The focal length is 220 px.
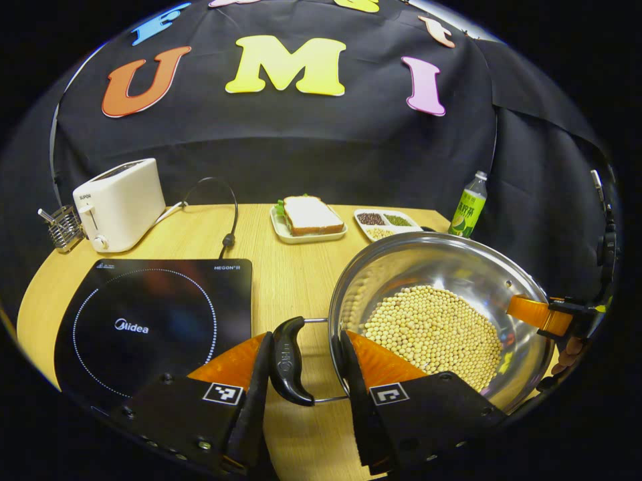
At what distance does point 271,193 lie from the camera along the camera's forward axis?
0.521m

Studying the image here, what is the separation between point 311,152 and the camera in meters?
0.485

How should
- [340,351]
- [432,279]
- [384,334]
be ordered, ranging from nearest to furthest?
[340,351] → [384,334] → [432,279]

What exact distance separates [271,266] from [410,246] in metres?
0.189

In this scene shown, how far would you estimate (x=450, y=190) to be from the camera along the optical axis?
1.895 feet

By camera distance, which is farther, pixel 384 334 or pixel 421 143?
pixel 421 143

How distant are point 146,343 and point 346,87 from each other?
0.636 m

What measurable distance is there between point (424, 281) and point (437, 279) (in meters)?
0.020

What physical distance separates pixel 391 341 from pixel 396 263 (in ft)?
0.331

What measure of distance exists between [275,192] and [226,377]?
0.501 metres

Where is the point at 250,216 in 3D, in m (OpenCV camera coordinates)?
(-0.147, -0.058, 0.427)

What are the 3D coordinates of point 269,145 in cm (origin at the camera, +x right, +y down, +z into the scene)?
(-12.0, -26.0, 45.6)

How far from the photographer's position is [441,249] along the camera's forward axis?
0.243 metres

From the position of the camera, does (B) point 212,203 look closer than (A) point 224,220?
No

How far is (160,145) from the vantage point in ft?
1.199

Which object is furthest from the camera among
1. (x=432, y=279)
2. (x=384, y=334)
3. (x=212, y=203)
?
(x=212, y=203)

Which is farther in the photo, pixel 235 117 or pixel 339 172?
pixel 339 172

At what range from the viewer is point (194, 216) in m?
0.389

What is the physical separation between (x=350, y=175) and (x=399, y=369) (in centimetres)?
52.2

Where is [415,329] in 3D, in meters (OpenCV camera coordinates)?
(0.107, 0.112, 0.204)

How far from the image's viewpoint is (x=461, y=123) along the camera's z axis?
1.470 ft

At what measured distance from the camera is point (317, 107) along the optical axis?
1.378 ft

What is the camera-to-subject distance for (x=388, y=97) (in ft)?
1.359
